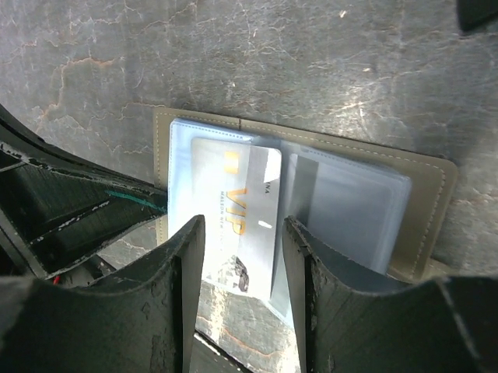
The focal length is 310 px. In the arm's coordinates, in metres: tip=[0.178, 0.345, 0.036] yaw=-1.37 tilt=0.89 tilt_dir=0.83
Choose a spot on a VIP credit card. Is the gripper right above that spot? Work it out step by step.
VIP credit card: at (236, 176)
Where the gripper would land: (255, 217)
Gap right in the image ~ -0.011 m
Gap up in the image ~ 0.021 m
Image right, in the arm's axes = (cos(yaw), sin(yaw)) = (cos(-1.37), sin(-1.37)) = (0.199, -0.980)
Image up, in the arm's axes = (-sin(yaw), cos(yaw)) = (0.980, 0.199)
Move = gap right * image right + gap up * image up = -0.011 * (0.199, -0.980) + 0.021 * (0.980, 0.199) = (0.018, 0.015) m
Goal = tip + move = (0.178, 0.345) + (0.018, 0.015) = (0.196, 0.360) m
Distance to move = sqrt(0.018**2 + 0.015**2) = 0.023 m
Lined up (within 0.02 m)? 0.023 >= 0.02, so no
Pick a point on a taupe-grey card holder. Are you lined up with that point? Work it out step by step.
Taupe-grey card holder: at (433, 175)
Where the gripper would land: (255, 217)
Gap right in the image ~ 0.075 m
Gap up in the image ~ 0.028 m
Image right, in the arm's axes = (cos(yaw), sin(yaw)) = (cos(-1.37), sin(-1.37)) = (0.199, -0.980)
Image up, in the arm's axes = (-sin(yaw), cos(yaw)) = (0.980, 0.199)
Move = gap right * image right + gap up * image up = 0.075 * (0.199, -0.980) + 0.028 * (0.980, 0.199) = (0.042, -0.068) m
Goal = tip + move = (0.178, 0.345) + (0.042, -0.068) = (0.220, 0.277) m
Distance to move = sqrt(0.042**2 + (-0.068)**2) = 0.080 m
Lined up (within 0.02 m)? 0.080 >= 0.02, so no
